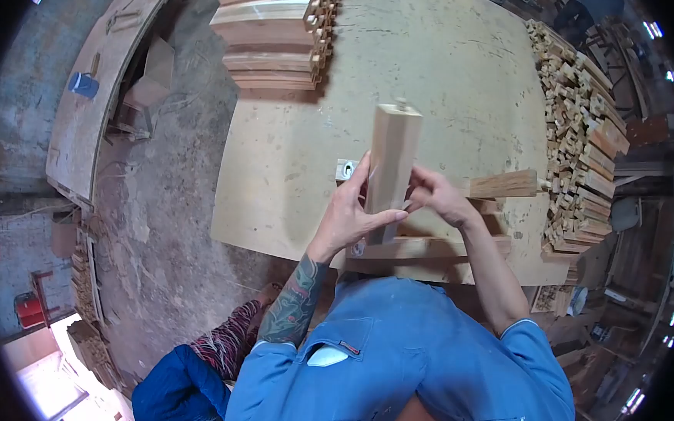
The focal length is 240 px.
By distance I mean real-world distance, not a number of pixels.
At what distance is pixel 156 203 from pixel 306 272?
1.732 metres

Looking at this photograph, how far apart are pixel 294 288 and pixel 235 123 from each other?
0.460m

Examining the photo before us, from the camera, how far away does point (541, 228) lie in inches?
21.73

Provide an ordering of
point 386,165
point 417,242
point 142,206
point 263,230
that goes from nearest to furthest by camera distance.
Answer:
point 386,165 < point 417,242 < point 263,230 < point 142,206

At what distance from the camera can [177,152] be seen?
1.399 meters

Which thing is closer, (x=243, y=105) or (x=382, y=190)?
(x=382, y=190)

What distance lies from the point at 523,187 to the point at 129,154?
7.954ft

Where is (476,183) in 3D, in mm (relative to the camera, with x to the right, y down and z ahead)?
(321, -59, 476)

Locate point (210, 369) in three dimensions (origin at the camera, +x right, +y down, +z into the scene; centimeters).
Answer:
(-37.4, 47.6, 50.9)

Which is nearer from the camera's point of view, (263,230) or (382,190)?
(382,190)

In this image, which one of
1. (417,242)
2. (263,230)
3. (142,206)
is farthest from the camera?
(142,206)

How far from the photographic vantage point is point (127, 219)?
1443 millimetres

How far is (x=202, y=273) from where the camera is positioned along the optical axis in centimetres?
146.8

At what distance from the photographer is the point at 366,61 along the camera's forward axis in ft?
1.781

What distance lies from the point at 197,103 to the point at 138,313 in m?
2.115

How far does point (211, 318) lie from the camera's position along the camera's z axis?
4.985ft

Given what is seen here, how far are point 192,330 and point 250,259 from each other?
39.20 inches

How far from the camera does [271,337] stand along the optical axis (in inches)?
13.22

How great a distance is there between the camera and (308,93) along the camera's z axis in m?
0.550

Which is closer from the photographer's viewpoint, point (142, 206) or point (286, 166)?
point (286, 166)

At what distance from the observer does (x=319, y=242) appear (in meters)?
0.331

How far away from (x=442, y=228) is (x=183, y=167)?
165.5 centimetres

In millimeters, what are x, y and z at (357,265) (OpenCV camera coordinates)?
(50, 134, 562)
